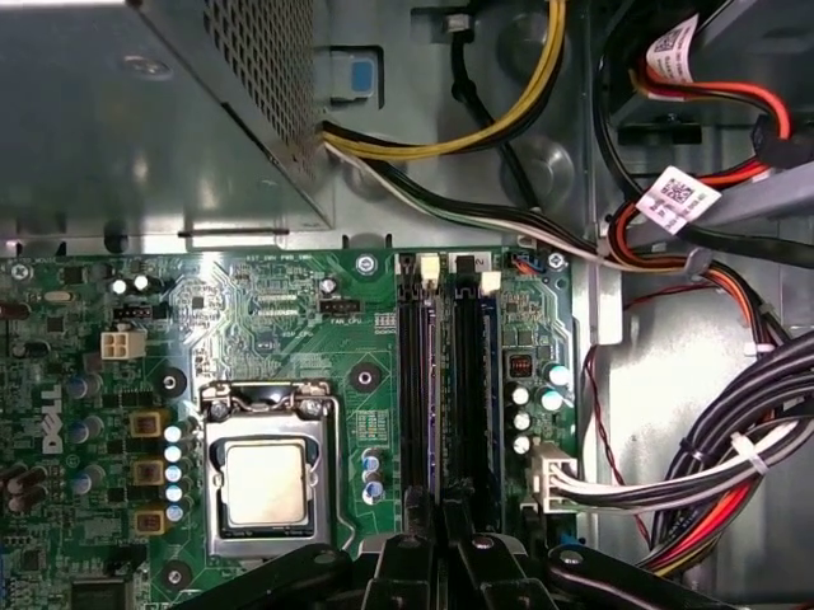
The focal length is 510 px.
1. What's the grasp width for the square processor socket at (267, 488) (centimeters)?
3.1 cm
